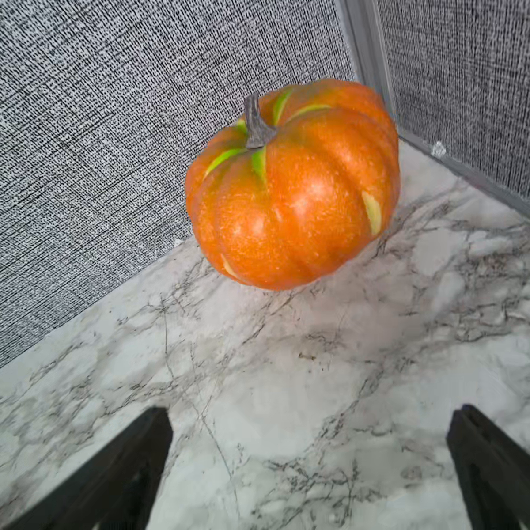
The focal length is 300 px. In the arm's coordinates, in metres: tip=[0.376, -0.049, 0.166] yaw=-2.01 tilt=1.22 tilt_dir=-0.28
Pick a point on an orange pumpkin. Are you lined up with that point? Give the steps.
Orange pumpkin: at (293, 188)
Where the gripper would land, going straight down: (398, 484)
Gap right in the picture: about -0.024 m
Gap up in the picture: about 0.153 m
Picture right, in the arm's axes = (cos(yaw), sin(yaw)) = (cos(-2.01), sin(-2.01)) = (-0.425, -0.905)
Picture up, in the arm's axes = (-sin(yaw), cos(yaw)) = (0.905, -0.425)
Move = gap right * picture right + gap up * picture up = -0.024 * (-0.425, -0.905) + 0.153 * (0.905, -0.425) = (0.149, -0.043) m
Target = tip + move = (0.376, -0.049) + (0.149, -0.043) = (0.525, -0.092) m
Length of the move = sqrt(0.149^2 + (-0.043)^2) = 0.155 m
Lined up (within 0.02 m)? 0.155 >= 0.02, so no
